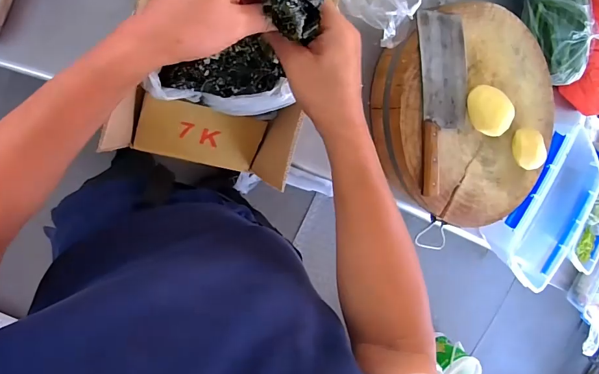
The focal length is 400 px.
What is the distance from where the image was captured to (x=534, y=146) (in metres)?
0.659

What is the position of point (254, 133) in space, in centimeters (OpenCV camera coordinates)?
(-6.1, -7.3, 53.9)

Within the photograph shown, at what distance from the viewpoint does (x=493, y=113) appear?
1.985 ft

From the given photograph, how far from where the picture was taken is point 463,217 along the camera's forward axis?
0.711 m

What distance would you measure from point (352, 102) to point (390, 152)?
1.192 feet

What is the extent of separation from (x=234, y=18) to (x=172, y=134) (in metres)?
0.279

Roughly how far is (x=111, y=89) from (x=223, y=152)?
0.956 feet

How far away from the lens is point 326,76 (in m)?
0.321

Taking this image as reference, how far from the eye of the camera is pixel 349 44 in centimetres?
32.2

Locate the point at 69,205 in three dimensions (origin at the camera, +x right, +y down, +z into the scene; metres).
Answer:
(-0.316, 0.025, 0.487)

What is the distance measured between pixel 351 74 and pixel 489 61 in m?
0.469

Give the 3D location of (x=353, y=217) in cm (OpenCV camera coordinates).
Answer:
(5.0, 2.7, 36.3)

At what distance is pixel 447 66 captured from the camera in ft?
2.012

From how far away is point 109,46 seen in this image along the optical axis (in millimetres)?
243

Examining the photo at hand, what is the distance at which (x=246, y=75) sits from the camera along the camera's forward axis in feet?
1.465

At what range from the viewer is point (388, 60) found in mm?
657
